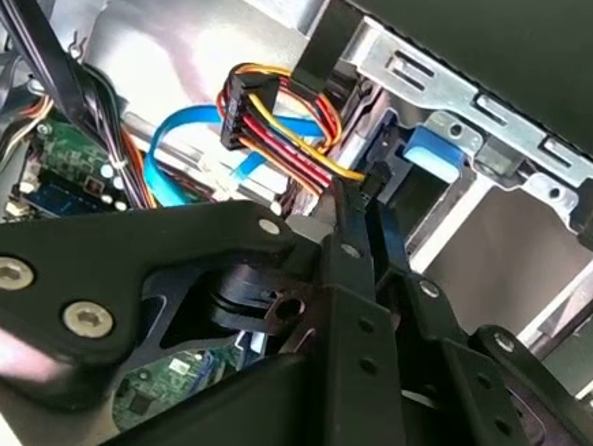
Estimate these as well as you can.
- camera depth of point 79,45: 256 millimetres
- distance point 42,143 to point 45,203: 38 millimetres
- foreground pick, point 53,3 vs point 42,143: Point 53,3
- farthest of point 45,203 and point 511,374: Point 45,203
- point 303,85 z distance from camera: 141 millimetres
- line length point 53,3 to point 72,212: 117 millimetres
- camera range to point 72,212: 319 millimetres
